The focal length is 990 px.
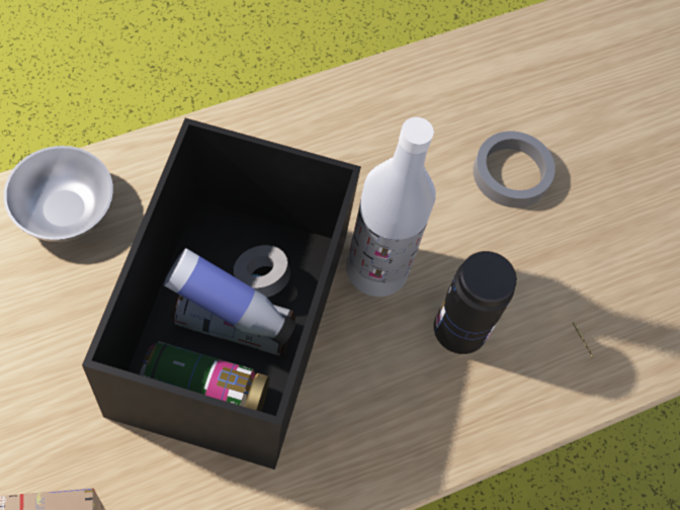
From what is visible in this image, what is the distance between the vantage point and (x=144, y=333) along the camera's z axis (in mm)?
1138

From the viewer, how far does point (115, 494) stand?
3.468 ft

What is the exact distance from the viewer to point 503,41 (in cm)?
137.9

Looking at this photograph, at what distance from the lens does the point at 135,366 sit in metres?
1.119

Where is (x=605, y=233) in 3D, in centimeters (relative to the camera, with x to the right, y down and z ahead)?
(33.2, -2.7, 125.7)

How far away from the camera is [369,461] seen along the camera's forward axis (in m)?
1.100

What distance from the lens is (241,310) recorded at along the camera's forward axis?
1.047 m

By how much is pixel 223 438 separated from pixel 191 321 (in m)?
0.147

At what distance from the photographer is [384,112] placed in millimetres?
1308

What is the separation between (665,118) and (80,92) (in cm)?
134.9

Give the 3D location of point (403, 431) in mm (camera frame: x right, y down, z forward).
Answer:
(71, 199, 1119)

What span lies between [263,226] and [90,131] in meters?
1.083

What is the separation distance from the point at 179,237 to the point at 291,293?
0.154 m

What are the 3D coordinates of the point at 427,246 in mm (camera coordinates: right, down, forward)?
(108, -11, 1226)

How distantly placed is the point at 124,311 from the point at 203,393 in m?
0.122

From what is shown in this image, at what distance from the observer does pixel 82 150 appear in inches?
46.88

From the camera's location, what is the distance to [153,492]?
106.2 cm

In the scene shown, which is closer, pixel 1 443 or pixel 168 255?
pixel 1 443

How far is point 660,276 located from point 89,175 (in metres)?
0.713
